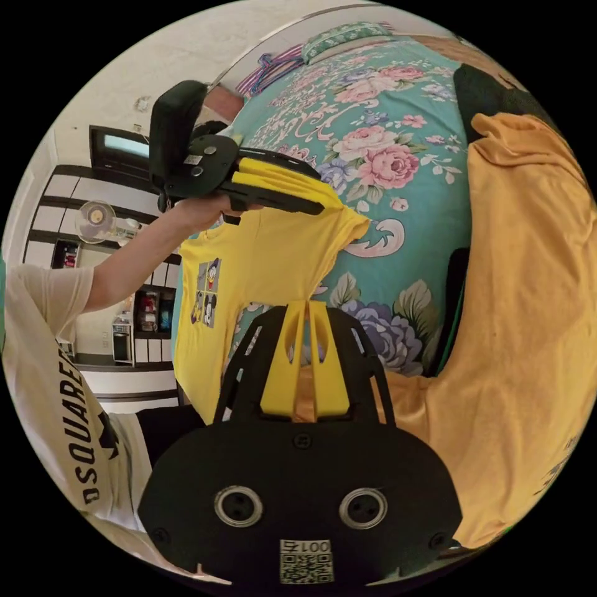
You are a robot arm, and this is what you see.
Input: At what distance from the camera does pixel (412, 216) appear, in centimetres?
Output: Roughly 15.4 cm from the viewpoint.
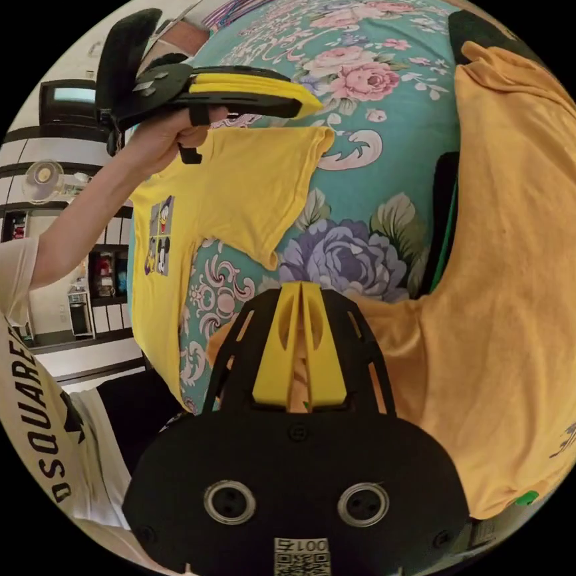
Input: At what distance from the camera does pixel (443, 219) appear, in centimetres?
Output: Roughly 10.4 cm from the viewpoint.
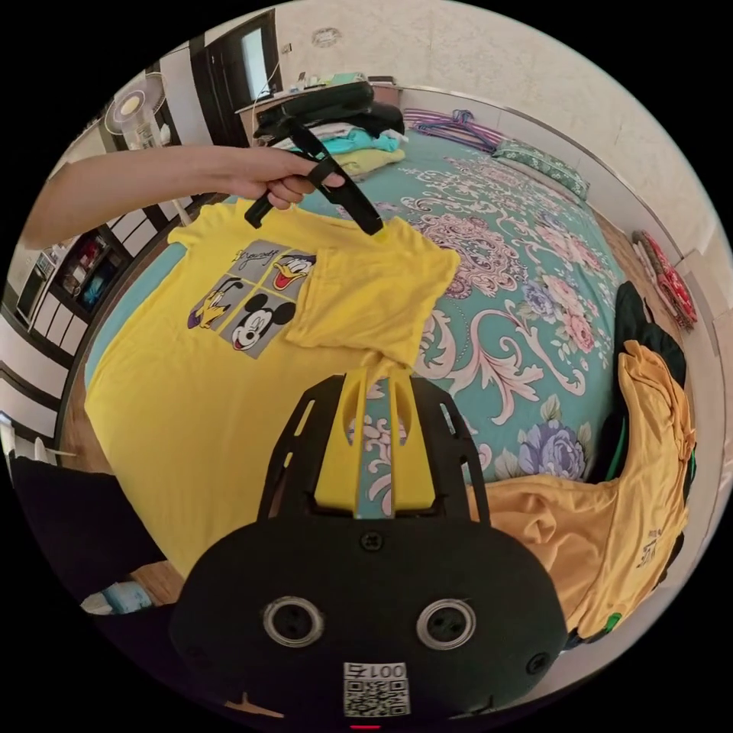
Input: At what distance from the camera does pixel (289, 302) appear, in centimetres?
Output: Roughly 25.9 cm from the viewpoint.
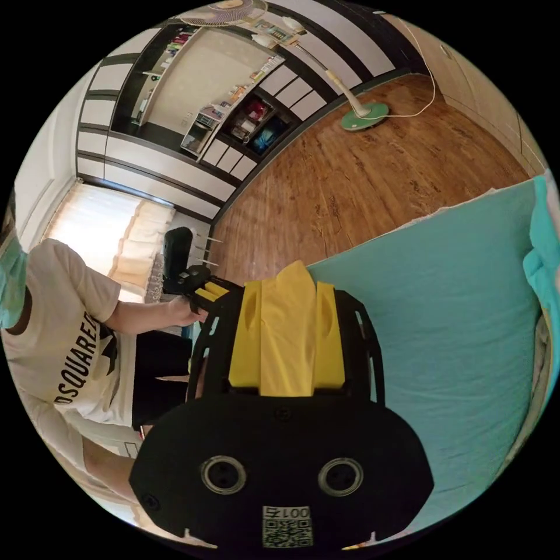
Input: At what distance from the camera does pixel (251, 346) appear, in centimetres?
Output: Roughly 7.3 cm from the viewpoint.
